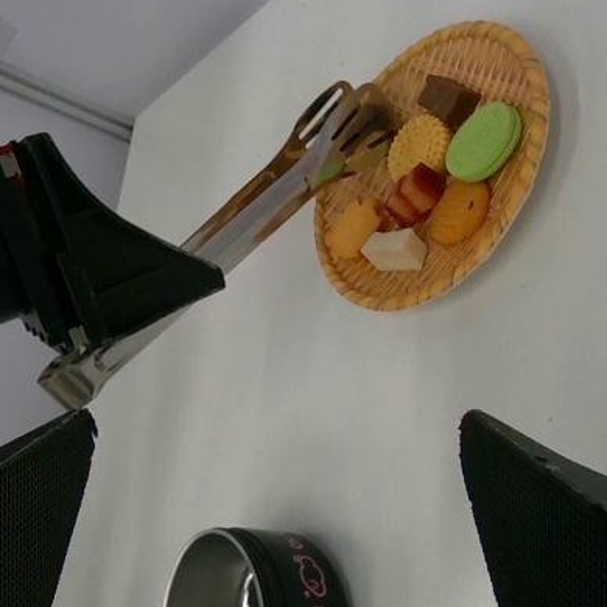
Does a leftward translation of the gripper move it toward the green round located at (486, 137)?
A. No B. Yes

A

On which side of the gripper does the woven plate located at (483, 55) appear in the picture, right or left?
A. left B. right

B

